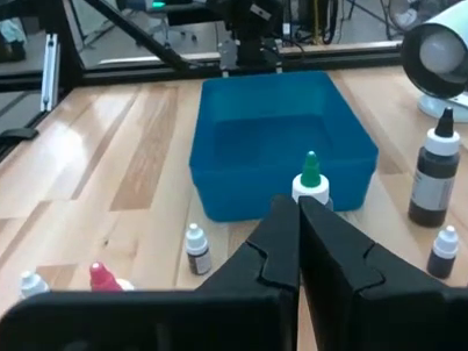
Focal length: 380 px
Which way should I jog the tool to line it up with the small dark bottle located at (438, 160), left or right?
Right, as far as I can tell.
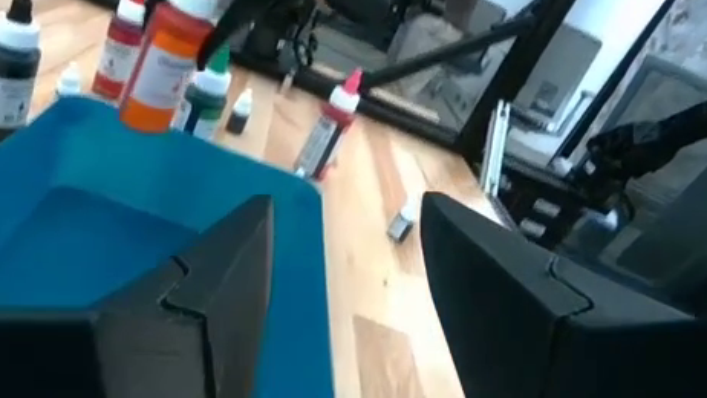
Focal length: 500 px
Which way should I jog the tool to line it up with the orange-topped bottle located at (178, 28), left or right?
Left, as far as I can tell.
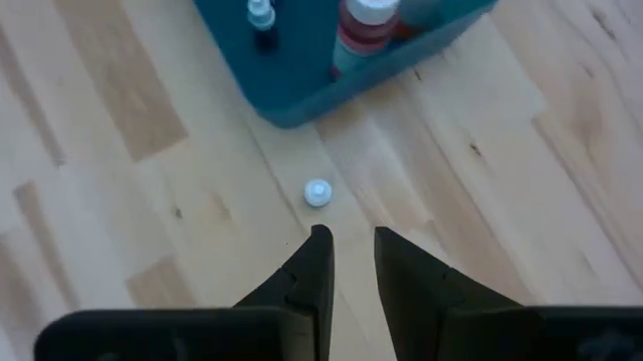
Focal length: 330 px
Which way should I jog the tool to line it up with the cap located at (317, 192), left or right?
Left, as far as I can tell.
